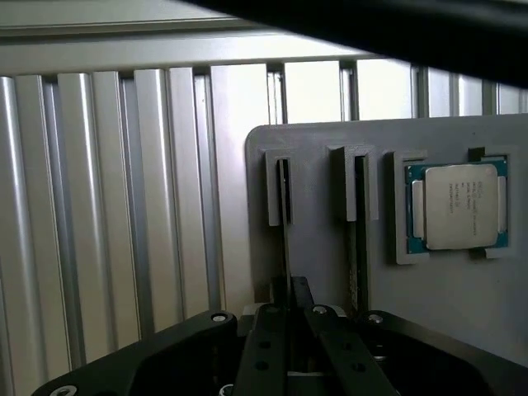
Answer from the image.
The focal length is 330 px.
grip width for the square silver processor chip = 38 mm
